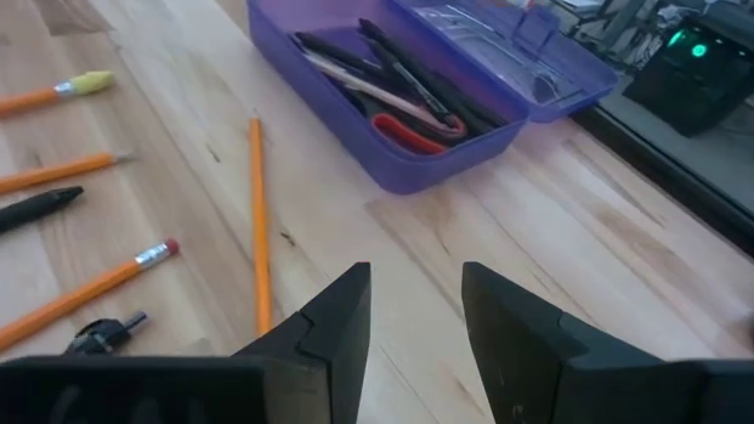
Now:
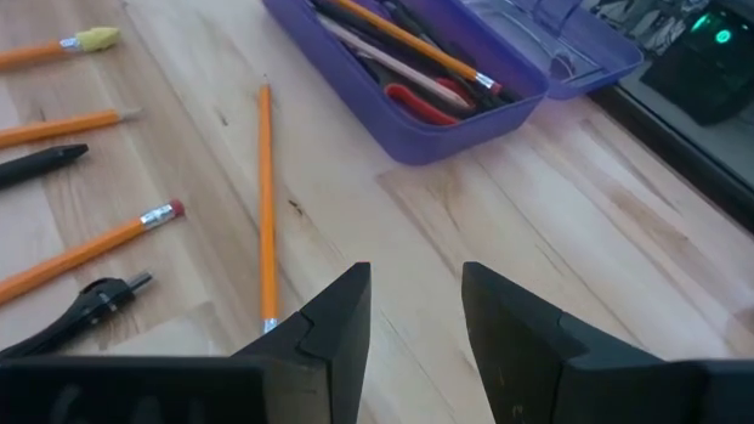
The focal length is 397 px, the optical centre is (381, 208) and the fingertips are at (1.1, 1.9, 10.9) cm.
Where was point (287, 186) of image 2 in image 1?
[279, 218]
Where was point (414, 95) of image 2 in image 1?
[401, 124]
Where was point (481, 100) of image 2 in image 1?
[468, 125]
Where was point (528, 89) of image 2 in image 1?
[512, 114]
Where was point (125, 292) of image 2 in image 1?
[120, 332]
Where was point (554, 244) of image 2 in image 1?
[543, 265]
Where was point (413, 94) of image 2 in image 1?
[400, 123]
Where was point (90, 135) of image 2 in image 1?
[85, 178]
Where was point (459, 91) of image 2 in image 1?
[446, 119]
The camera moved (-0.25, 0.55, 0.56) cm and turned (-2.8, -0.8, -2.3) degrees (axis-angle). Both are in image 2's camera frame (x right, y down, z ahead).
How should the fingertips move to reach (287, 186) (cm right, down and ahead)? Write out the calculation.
Match in image 1: (279, 218)
Lens distortion: small
Without the rotation = (279, 218) rotated by (2.8, 0.8, 2.3) degrees = (285, 195)
Disparity in y = 195 - 186 = 9 px, too small to triangulate
Depth by eye ≈ 22.2 cm
Right of the camera = (x - centre x) × depth / focal length = (287 - 381) × 22.2 / 397 = -5.3 cm
Down from the camera = (y - centre y) × depth / focal length = (186 - 208) × 22.2 / 397 = -1.2 cm
Offset = (right, down, depth) - fingertips = (-5.3, -1.2, 22.2) - (1.1, 1.9, 10.9) = (-6.4, -3.1, 11.3) cm
Between the fingers? no
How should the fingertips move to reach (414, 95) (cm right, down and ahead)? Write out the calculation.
Match in image 1: (401, 124)
Lens distortion: small
Without the rotation = (401, 124) rotated by (2.8, 0.8, 2.3) degrees = (411, 104)
Disparity in y = 104 - 95 = 9 px, too small to triangulate
Depth by eye ≈ 28.0 cm
Right of the camera = (x - centre x) × depth / focal length = (414 - 381) × 28.0 / 397 = 2.3 cm
Down from the camera = (y - centre y) × depth / focal length = (95 - 208) × 28.0 / 397 = -8.0 cm
Offset = (right, down, depth) - fingertips = (2.3, -8.0, 28.0) - (1.1, 1.9, 10.9) = (1.2, -9.9, 17.1) cm
Between the fingers? no
